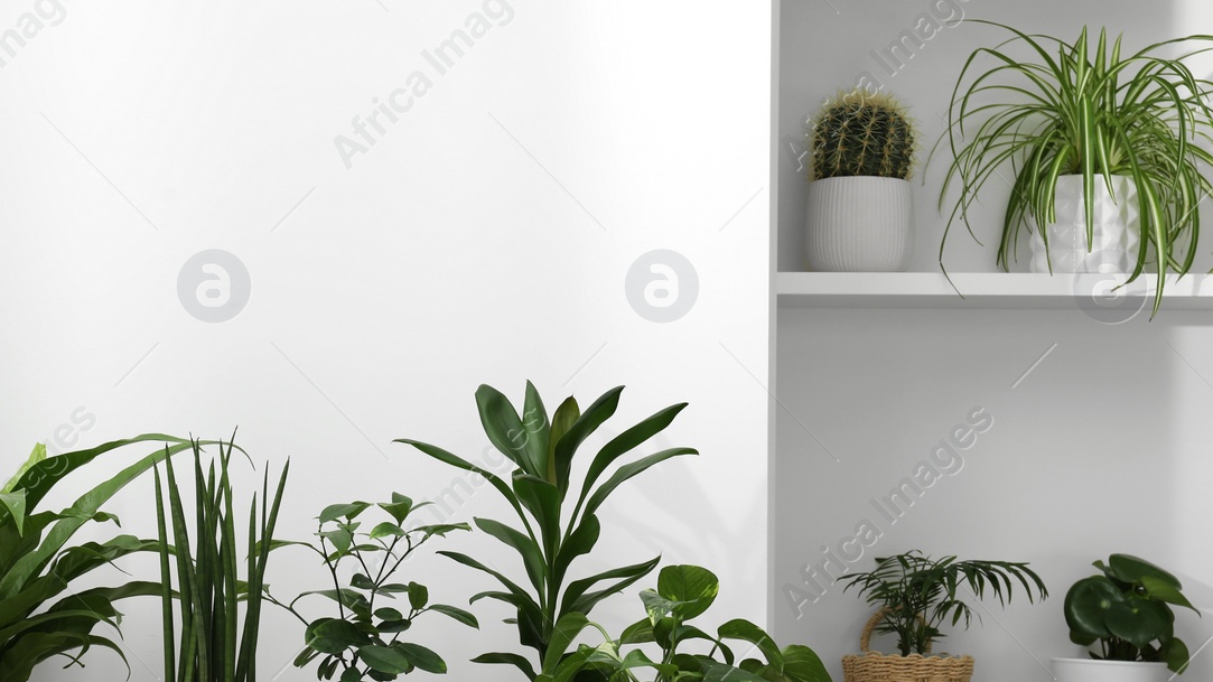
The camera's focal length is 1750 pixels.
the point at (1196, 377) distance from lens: 2.22 meters.
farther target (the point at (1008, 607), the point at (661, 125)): The point at (1008, 607).
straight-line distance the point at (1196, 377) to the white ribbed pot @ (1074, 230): 0.28 meters.
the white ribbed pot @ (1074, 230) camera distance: 2.11 meters.
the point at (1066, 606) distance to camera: 2.14 meters.
